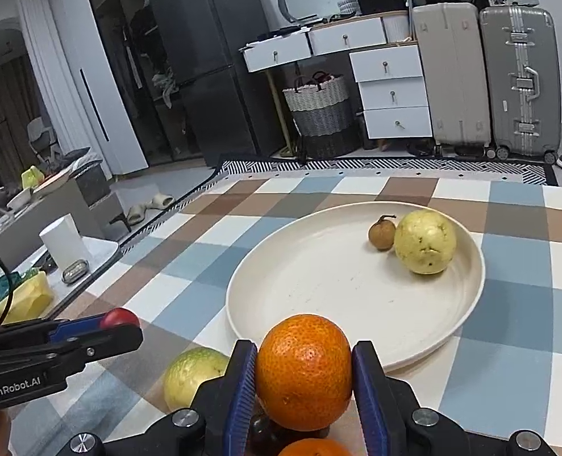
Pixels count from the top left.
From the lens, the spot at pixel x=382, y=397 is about eighty-one millimetres away.
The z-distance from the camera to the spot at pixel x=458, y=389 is one hundred seventy-one millimetres.
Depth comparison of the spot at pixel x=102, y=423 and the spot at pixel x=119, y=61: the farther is the spot at pixel x=119, y=61.
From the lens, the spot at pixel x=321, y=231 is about three hundred forty-nine millimetres away.
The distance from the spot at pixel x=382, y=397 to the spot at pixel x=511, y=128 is one thousand seven hundred thirty-nine millimetres.
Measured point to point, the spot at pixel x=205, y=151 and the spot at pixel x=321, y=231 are two thousand three hundred twelve millimetres apart.
